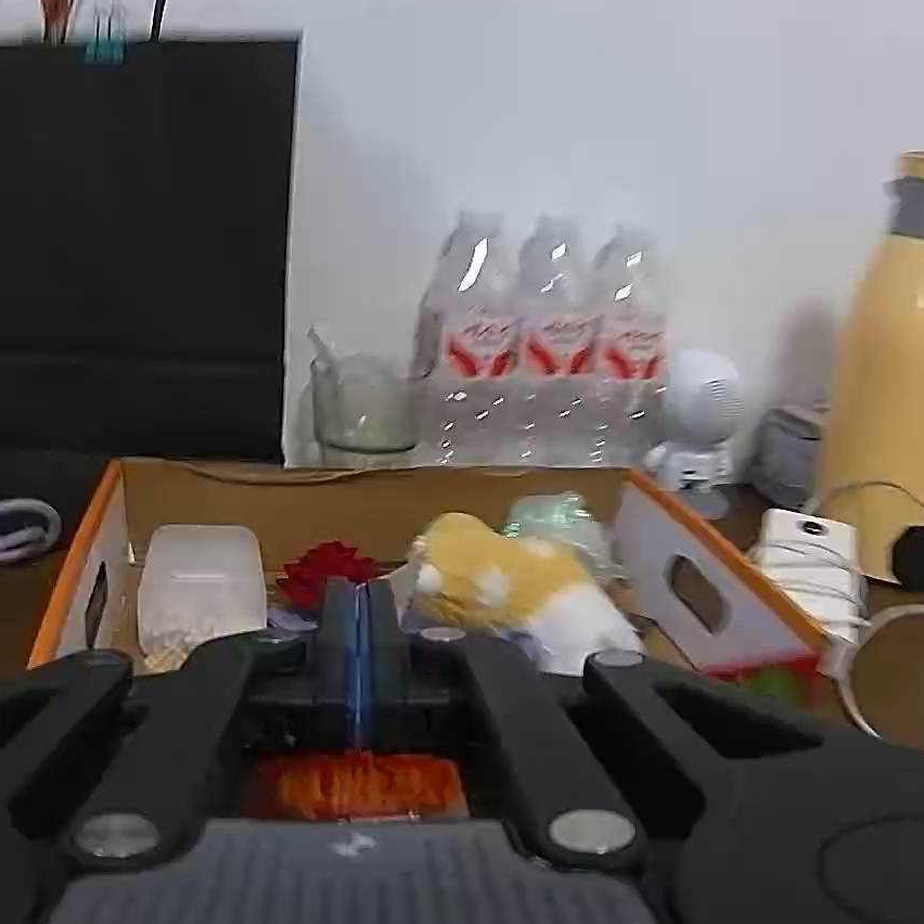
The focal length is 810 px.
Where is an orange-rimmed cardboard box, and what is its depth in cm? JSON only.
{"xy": [677, 529], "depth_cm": 44.1}
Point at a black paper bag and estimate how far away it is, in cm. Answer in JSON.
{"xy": [95, 246], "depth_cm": 46.0}
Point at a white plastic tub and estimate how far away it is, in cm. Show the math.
Location: (201, 579)
Endpoints: (137, 599), (267, 590)
Apparent size = √((267 - 137)² + (599 - 590)²) = 130 px
True size ≈ 6.5 cm
Depth = focal length × true size / apparent size = 810 × 6.5 / 130 = 40.5 cm
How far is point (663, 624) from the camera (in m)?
0.437
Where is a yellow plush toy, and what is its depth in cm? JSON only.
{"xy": [499, 568], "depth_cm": 38.6}
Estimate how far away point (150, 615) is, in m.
0.375
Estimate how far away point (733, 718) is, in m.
0.076
